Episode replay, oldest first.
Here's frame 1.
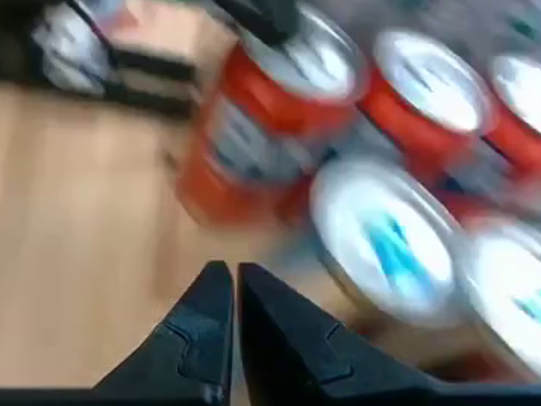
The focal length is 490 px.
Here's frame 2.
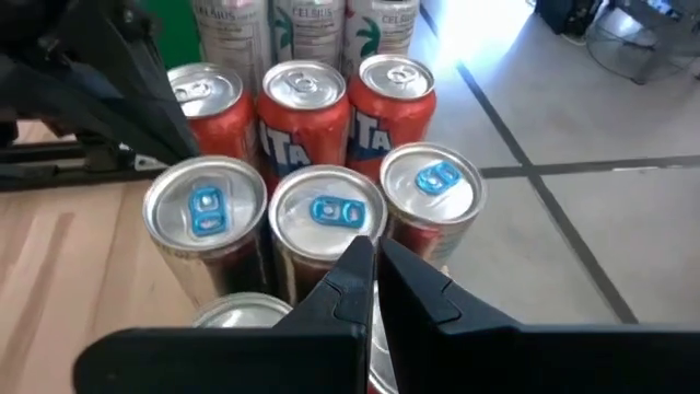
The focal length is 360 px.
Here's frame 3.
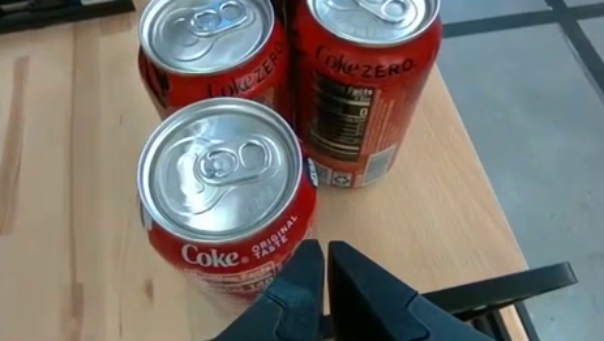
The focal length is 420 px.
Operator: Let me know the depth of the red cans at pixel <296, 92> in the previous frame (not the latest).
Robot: Roughly 0.230 metres.
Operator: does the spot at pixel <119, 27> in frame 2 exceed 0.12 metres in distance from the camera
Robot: Yes.
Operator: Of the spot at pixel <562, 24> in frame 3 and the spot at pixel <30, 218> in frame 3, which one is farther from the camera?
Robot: Looks like the spot at pixel <562, 24> in frame 3.
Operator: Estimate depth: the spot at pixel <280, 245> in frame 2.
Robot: The spot at pixel <280, 245> in frame 2 sits about 0.151 metres away.
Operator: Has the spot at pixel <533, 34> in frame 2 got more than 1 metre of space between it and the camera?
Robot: Yes.
